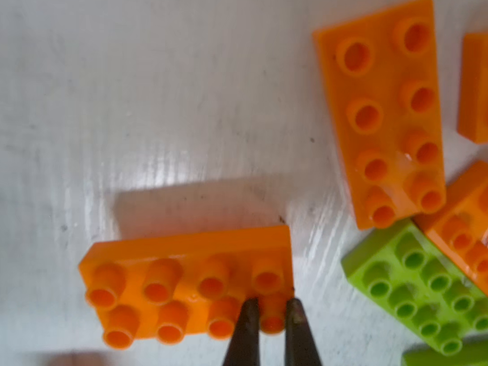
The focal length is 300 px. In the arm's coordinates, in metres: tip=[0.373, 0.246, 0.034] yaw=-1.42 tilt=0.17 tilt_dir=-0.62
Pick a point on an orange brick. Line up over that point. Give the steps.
Orange brick: at (377, 52)
Where the gripper would land: (268, 317)
Offset right in the image ≈ 0.033 m
Offset up in the image ≈ 0.075 m
Image right, in the arm's axes = (cos(yaw), sin(yaw)) = (cos(-1.42), sin(-1.42)) = (0.150, -0.989)
Image up, in the arm's axes = (-sin(yaw), cos(yaw)) = (0.989, 0.150)
Move = offset right · image right + offset up · image up = 0.033 · (0.150, -0.989) + 0.075 · (0.989, 0.150) = (0.079, -0.021) m
Goal = tip + move = (0.373, 0.246) + (0.079, -0.021) = (0.452, 0.225) m
Distance to move = √(0.079² + (-0.021)²) = 0.082 m
Already lined up (within 0.02 m)? 0.082 ≥ 0.02, so no
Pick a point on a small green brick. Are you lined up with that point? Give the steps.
Small green brick: at (397, 269)
Where the gripper would land: (268, 317)
Offset right in the image ≈ 0.051 m
Offset up in the image ≈ 0.002 m
Image right, in the arm's axes = (cos(yaw), sin(yaw)) = (cos(-1.42), sin(-1.42)) = (0.150, -0.989)
Image up, in the arm's axes = (-sin(yaw), cos(yaw)) = (0.989, 0.150)
Move = offset right · image right + offset up · image up = 0.051 · (0.150, -0.989) + 0.002 · (0.989, 0.150) = (0.010, -0.050) m
Goal = tip + move = (0.373, 0.246) + (0.010, -0.050) = (0.383, 0.196) m
Distance to move = √(0.010² + (-0.050)²) = 0.051 m
Lined up (within 0.02 m)? 0.051 ≥ 0.02, so no
